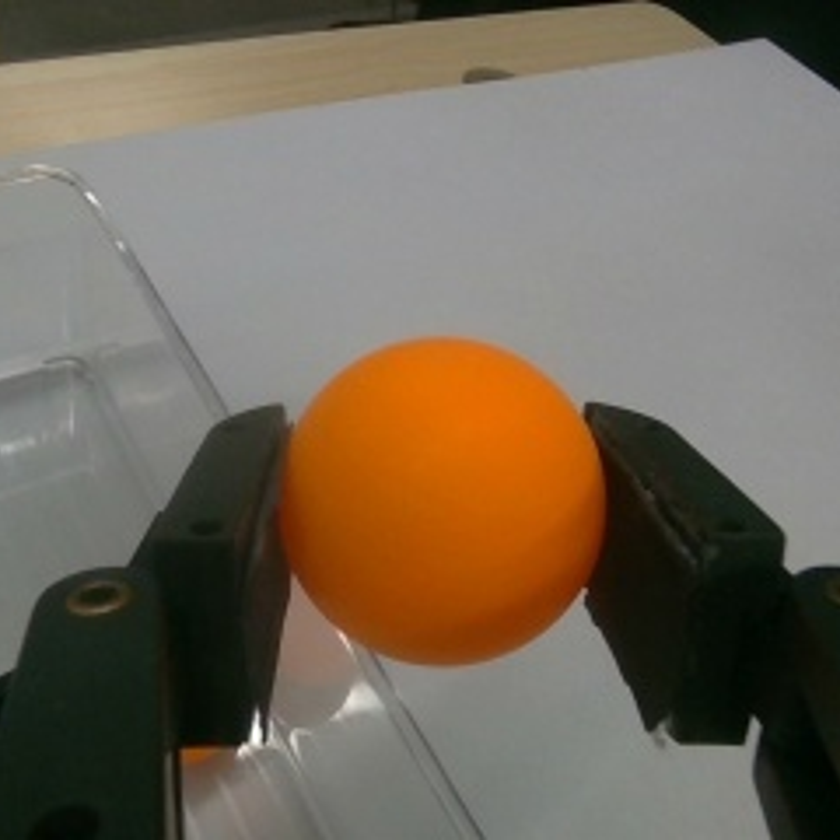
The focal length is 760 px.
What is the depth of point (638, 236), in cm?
37.8
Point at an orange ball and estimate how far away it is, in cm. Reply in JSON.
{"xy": [446, 491], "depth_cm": 6.8}
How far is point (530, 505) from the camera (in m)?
0.069
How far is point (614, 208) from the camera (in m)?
0.387
